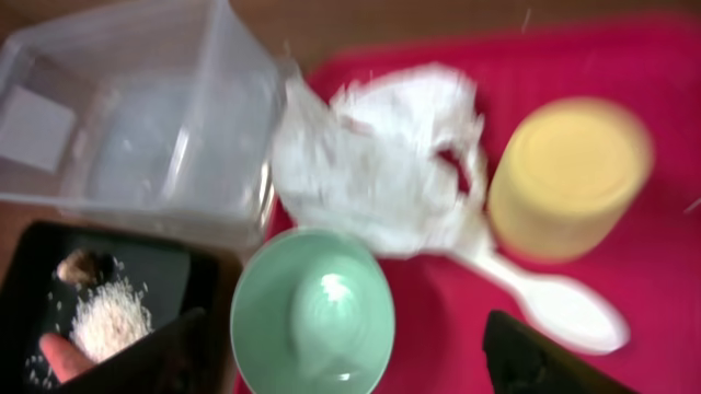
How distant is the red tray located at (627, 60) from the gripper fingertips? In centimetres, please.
around 27.1 centimetres
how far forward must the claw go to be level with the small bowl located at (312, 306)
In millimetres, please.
around 142 millimetres
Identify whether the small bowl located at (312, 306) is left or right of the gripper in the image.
left
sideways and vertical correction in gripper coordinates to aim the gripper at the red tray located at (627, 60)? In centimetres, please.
right 18.9 centimetres, up 5.5 centimetres
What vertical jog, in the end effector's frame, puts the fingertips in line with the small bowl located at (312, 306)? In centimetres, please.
down 12.1 centimetres
